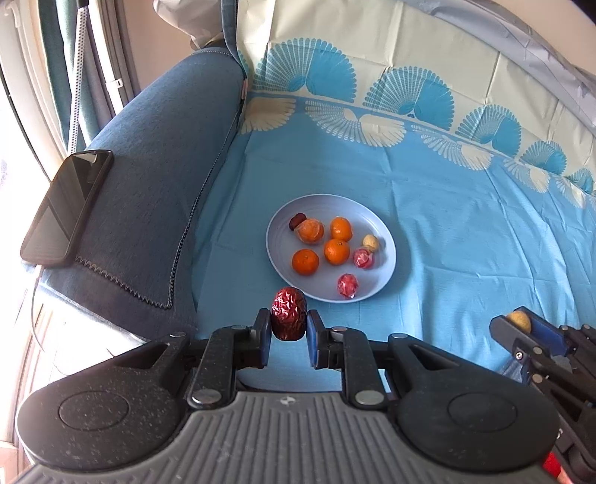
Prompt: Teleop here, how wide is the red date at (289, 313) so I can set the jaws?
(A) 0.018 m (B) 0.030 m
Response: A

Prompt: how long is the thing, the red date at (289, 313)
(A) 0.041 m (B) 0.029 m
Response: B

